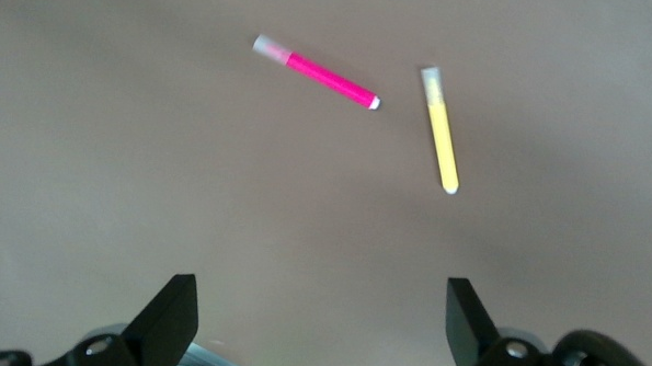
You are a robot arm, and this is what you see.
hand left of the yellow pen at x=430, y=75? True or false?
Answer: true
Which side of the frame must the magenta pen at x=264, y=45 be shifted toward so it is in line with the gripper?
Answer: right
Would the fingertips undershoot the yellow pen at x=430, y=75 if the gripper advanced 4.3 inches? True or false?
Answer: true
